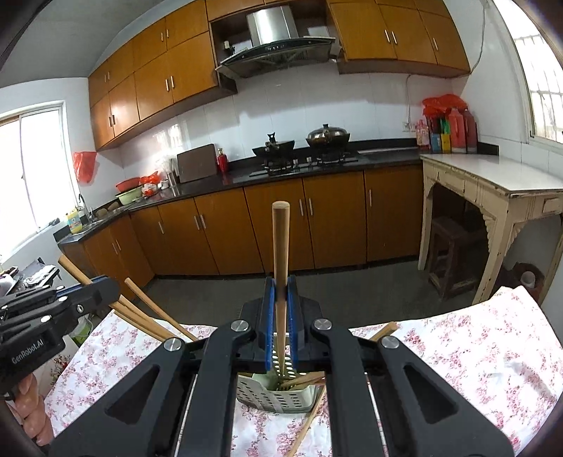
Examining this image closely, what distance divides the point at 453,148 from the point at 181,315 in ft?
8.073

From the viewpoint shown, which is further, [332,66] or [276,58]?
[332,66]

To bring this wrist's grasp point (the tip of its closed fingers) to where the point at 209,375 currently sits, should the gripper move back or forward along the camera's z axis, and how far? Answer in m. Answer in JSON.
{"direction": "back", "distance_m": 0.077}

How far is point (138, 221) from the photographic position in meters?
1.619

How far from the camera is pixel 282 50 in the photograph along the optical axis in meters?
1.074

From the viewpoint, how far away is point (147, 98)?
4.443 ft

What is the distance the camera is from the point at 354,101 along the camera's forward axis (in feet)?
4.955

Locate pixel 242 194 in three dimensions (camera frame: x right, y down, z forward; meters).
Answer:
(-0.252, -0.220, 1.390)

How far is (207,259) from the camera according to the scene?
1.663 meters

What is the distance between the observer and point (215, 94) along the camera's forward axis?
1480 mm

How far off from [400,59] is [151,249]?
2.565 meters

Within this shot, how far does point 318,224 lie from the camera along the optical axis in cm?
140.8

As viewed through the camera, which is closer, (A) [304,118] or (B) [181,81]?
(B) [181,81]

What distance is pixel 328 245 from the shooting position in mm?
1468

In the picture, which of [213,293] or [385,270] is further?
[213,293]

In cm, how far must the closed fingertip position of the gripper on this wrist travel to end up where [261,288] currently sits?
149.2

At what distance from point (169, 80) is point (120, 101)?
64.3 centimetres

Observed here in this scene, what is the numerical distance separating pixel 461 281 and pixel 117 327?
1.678 metres

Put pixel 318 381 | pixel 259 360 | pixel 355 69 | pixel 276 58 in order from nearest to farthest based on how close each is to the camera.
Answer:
pixel 259 360, pixel 318 381, pixel 276 58, pixel 355 69

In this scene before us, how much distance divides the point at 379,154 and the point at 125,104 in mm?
2272

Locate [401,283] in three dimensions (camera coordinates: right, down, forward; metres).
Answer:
(0.803, 0.371, 1.258)

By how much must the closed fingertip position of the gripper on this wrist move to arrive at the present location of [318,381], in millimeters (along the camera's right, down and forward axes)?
(36, 117, 46)

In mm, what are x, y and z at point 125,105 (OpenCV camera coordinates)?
(-1465, -1151, 1391)

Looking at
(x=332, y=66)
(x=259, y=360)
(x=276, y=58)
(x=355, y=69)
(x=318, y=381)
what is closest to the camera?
(x=259, y=360)

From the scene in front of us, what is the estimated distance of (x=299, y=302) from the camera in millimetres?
96

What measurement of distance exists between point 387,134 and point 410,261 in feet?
3.488

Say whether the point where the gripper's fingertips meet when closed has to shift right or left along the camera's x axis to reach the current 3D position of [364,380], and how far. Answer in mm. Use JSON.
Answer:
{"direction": "right", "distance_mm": 24}
